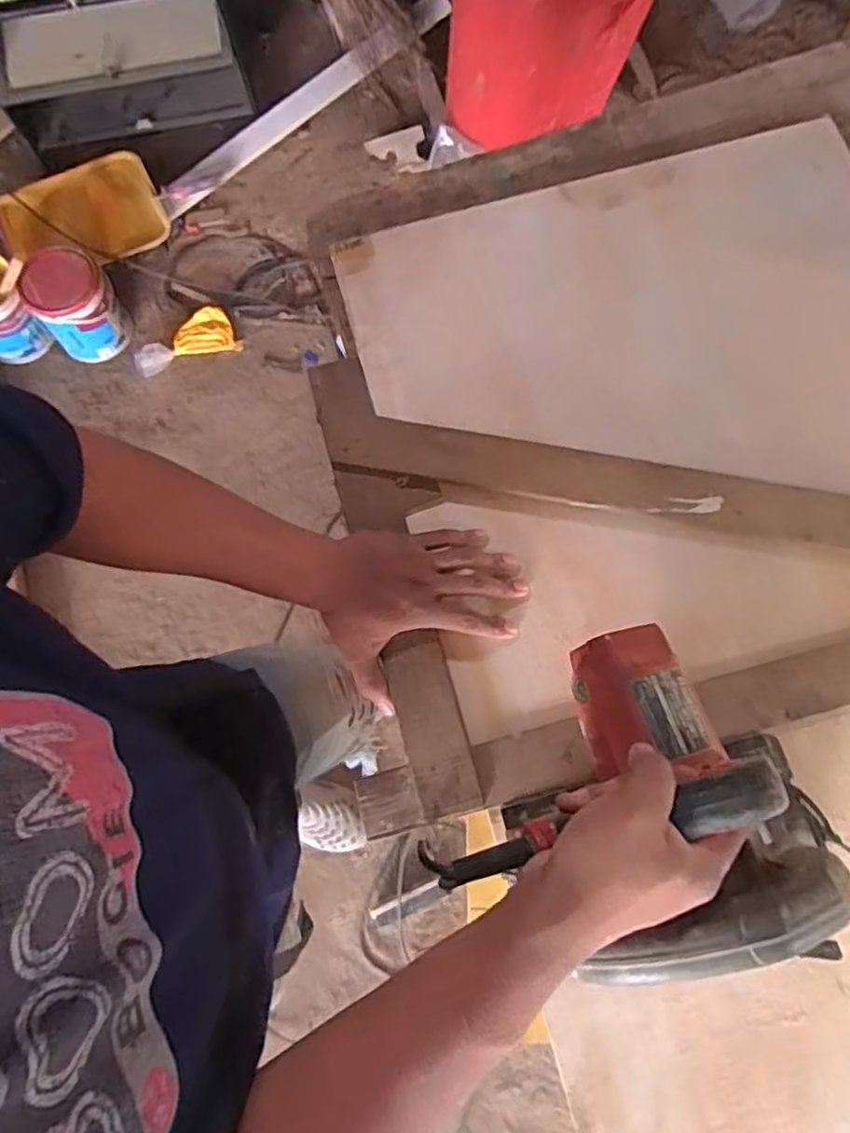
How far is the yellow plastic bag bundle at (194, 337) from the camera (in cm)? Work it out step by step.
Edge pixels: (133, 355), (233, 326)
True size ≈ 26.1 cm
Size in pixels = √((233 - 133)² + (355 - 326)²) = 104 px
Focal length ≈ 670 px
Distance = focal length × true size / size in pixels = 670 × 26.1 / 104 = 168.1 cm
